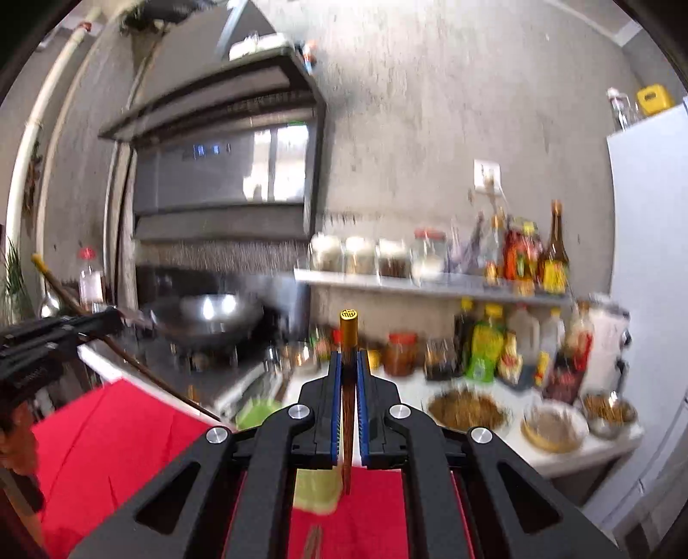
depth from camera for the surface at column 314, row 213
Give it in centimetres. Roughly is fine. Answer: 77 centimetres
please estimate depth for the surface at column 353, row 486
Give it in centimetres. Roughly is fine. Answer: 35 centimetres
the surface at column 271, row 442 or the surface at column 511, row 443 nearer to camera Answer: The surface at column 271, row 442
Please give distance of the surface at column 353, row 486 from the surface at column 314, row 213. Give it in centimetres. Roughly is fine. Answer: 70 centimetres
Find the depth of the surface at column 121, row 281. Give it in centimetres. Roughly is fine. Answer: 104 centimetres
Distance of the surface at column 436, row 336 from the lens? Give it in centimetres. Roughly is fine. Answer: 78 centimetres
